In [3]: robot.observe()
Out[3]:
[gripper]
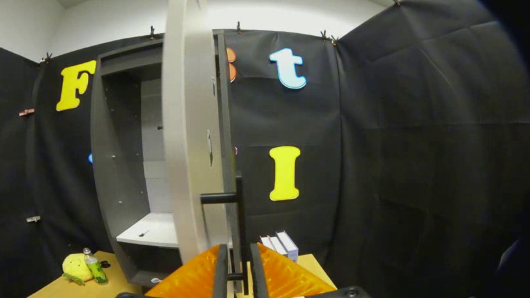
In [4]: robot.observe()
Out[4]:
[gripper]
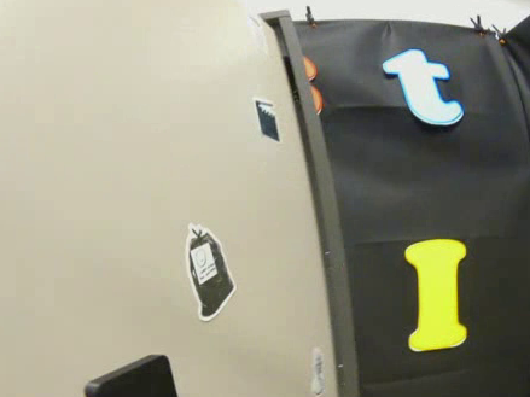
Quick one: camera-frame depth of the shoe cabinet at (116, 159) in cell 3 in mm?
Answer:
The shoe cabinet at (116, 159) in cell 3 sits about 519 mm away.
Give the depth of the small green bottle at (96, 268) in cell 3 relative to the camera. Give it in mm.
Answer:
Maybe 453 mm.
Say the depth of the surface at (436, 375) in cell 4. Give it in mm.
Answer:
Looks like 818 mm.
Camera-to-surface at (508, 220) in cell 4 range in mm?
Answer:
Around 874 mm.
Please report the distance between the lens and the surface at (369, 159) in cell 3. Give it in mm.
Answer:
Approximately 930 mm.
